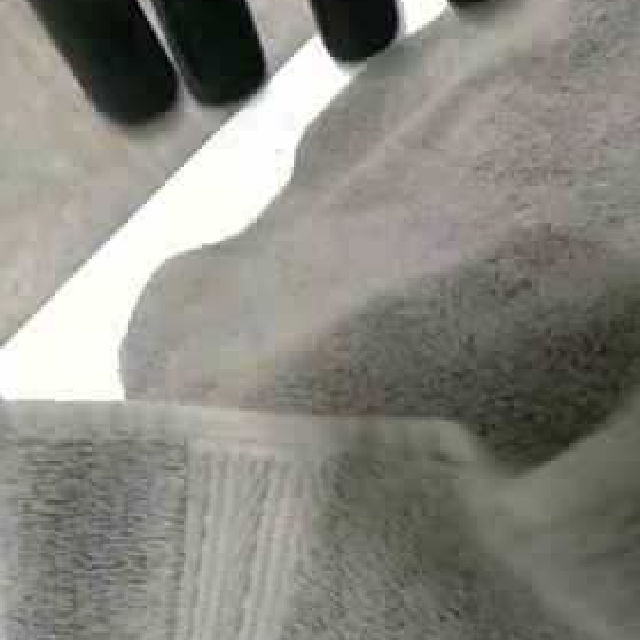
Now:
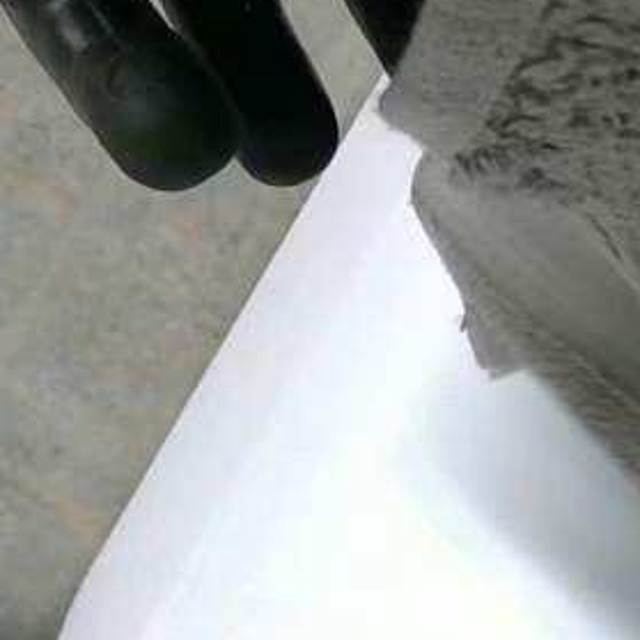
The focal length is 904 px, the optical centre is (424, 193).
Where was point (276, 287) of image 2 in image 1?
out of view
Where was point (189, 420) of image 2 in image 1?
out of view
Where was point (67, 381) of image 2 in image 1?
out of view
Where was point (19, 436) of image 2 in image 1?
out of view
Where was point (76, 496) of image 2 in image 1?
out of view
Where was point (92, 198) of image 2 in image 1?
out of view
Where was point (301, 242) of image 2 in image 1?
out of view
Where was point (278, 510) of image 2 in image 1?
out of view
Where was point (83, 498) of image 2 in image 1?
out of view
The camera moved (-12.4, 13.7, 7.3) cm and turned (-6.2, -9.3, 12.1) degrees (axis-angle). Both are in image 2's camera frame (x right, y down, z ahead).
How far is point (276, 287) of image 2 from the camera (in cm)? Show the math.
Match in image 1: out of view, so can't triangulate
Estimated depth ~ 57.1 cm
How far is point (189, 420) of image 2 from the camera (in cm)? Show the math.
Match in image 1: out of view, so can't triangulate
Estimated depth ~ 57.2 cm
